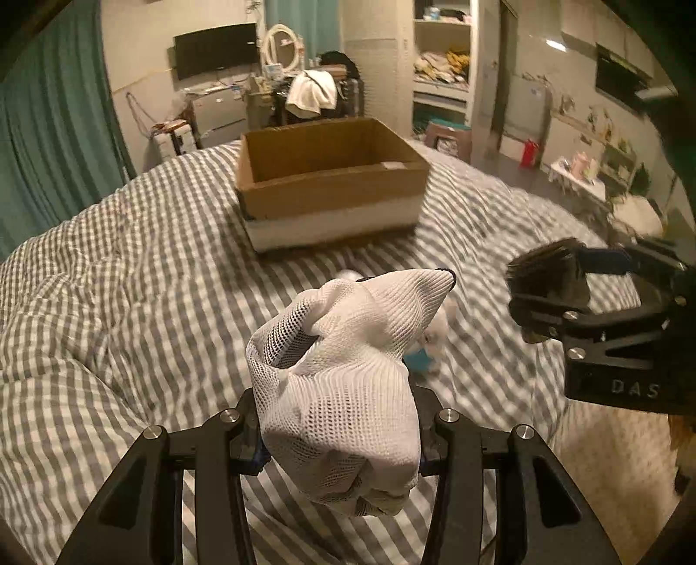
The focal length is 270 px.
Query: How far off is the cardboard box @ (330,187) from whoever took this picture? [centimetres] Number only.
Result: 25.7
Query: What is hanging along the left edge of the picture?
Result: It is a teal curtain.
Query: Say which is more distant from the camera: the spot at pixel (322,167) or the checked bedspread @ (130,304).
Result: spot at pixel (322,167)
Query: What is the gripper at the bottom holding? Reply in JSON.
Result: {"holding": "white mesh fabric item"}
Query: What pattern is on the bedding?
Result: The bedding has a grey and white checked pattern.
